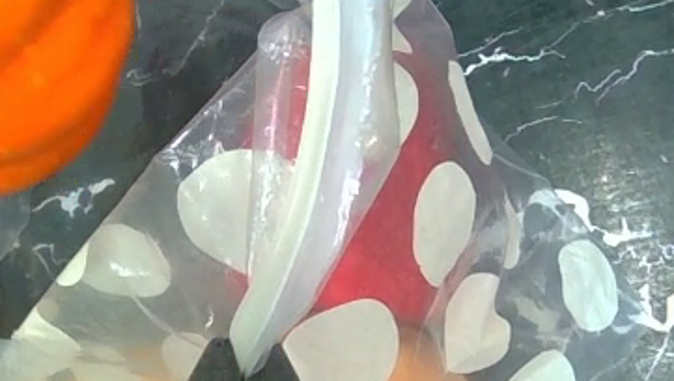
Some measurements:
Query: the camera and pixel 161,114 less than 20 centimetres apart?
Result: No
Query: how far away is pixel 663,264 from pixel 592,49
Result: 7.7 centimetres
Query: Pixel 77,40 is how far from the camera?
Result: 13.0 centimetres
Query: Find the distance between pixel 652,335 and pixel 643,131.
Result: 6.9 centimetres
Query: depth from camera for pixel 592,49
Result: 29.3 centimetres
